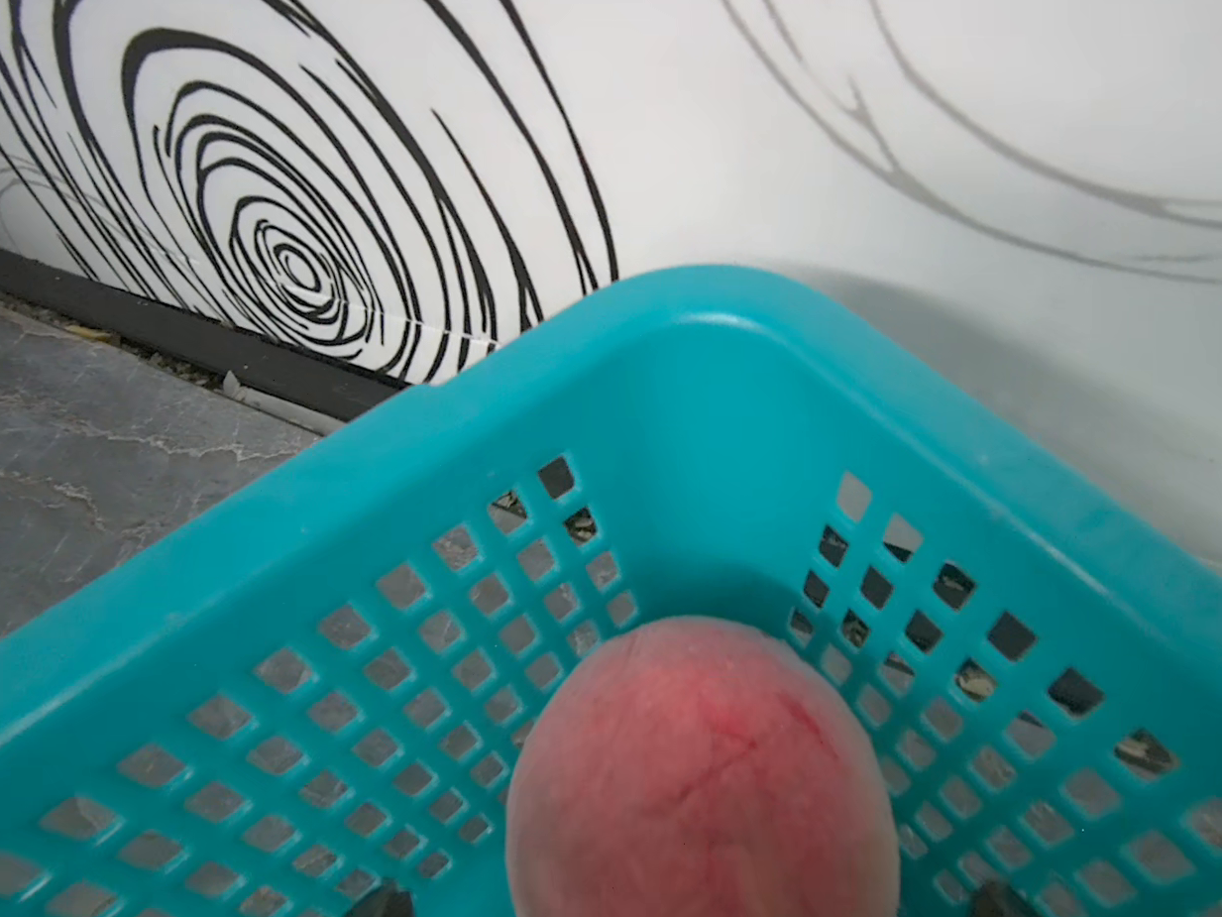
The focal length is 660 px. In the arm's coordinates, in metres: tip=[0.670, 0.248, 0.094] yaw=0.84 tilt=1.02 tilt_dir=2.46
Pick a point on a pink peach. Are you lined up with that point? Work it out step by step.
Pink peach: at (700, 834)
Going straight down, the gripper lands at: (695, 850)
Error right in the picture ≈ 0.001 m
Error up in the picture ≈ 0.002 m
Picture right, in the arm's axes = (cos(yaw), sin(yaw)) = (cos(0.84), sin(0.84)) = (0.667, 0.745)
Picture up, in the arm's axes = (-sin(yaw), cos(yaw)) = (-0.745, 0.667)
Move = error right × picture right + error up × picture up = 0.001 × (0.667, 0.745) + 0.002 × (-0.745, 0.667) = (-0.001, 0.002) m
Goal = tip + move = (0.670, 0.248) + (-0.001, 0.002) = (0.669, 0.250) m
Length of the move = √((-0.001)² + 0.002²) = 0.002 m
Lined up (within 0.02 m)? 0.002 < 0.02, so yes
